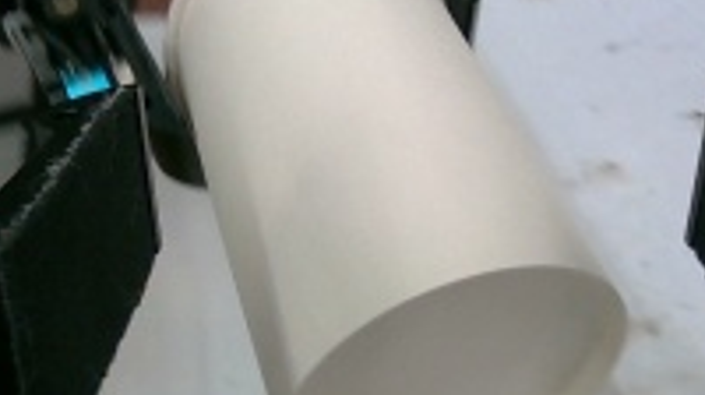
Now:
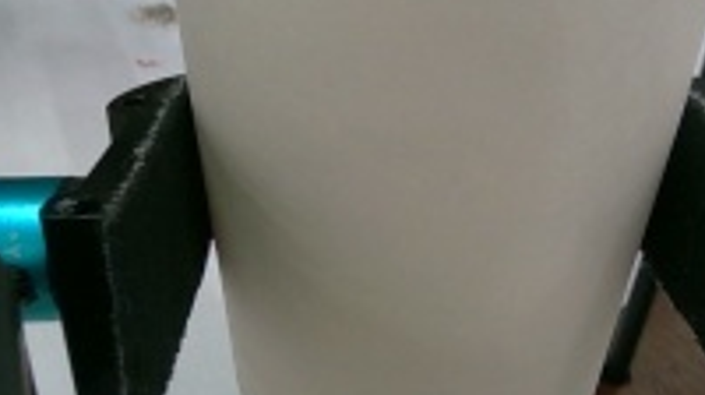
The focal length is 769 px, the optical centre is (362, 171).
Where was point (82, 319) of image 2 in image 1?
on the gripper
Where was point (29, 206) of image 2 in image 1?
on the gripper
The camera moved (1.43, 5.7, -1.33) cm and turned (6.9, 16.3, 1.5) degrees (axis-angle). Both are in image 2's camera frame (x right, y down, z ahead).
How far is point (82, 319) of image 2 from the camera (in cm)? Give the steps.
Same point in image 1: it moves with the camera, so can't triangulate
Depth ≈ 7.0 cm
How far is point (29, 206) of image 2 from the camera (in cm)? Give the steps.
Same point in image 1: it moves with the camera, so can't triangulate
Depth ≈ 7.3 cm
